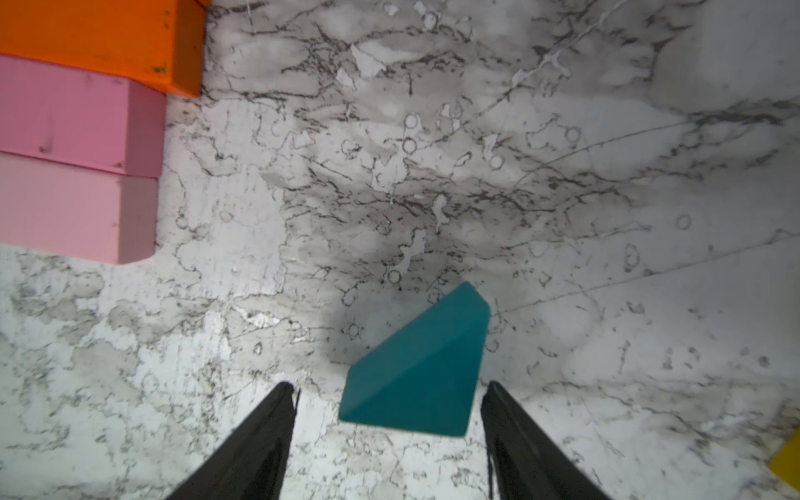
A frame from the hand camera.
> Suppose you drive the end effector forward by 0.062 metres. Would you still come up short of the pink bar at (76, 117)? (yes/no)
no
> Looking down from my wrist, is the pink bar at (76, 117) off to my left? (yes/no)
yes
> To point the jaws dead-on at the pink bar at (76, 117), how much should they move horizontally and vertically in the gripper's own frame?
0.104 metres left / 0.082 metres up
